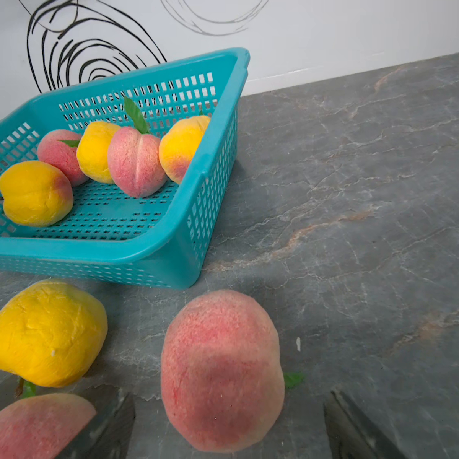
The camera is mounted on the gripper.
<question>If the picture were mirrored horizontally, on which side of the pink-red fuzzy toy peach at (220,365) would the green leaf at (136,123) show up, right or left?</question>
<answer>Right</answer>
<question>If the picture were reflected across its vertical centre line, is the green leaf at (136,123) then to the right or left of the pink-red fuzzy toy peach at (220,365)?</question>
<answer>Right</answer>
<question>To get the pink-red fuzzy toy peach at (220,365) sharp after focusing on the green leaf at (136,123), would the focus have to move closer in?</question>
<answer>Yes</answer>
